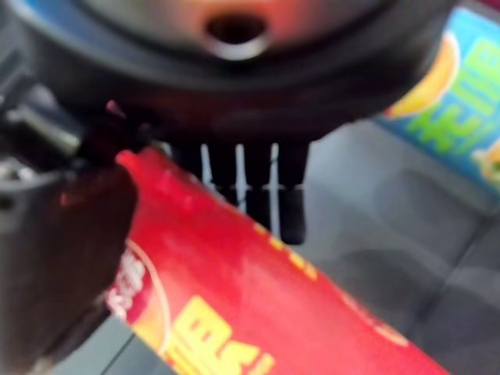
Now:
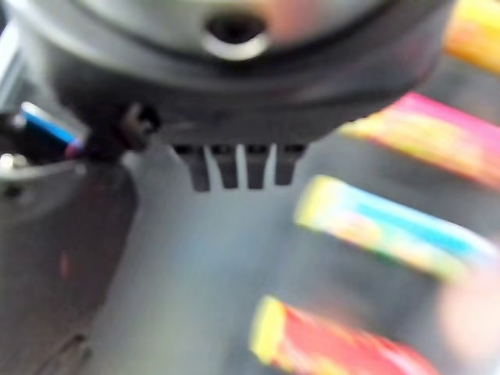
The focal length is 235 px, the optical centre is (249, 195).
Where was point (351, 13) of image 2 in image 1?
on the gripper
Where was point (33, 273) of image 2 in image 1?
on the gripper
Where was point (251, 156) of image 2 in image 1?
on the gripper
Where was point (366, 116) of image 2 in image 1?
on the gripper
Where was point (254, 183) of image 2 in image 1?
moved
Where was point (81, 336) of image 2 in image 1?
on the gripper
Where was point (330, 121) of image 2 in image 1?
on the gripper
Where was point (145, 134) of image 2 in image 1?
on the gripper
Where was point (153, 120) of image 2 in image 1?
on the gripper
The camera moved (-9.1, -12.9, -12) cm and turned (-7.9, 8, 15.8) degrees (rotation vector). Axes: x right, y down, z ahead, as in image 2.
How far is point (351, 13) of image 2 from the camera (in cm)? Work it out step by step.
In image 1: it moves with the camera, so can't triangulate
Depth: about 4.0 cm
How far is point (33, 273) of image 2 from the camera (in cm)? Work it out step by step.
In image 1: it moves with the camera, so can't triangulate
Depth: about 6.4 cm
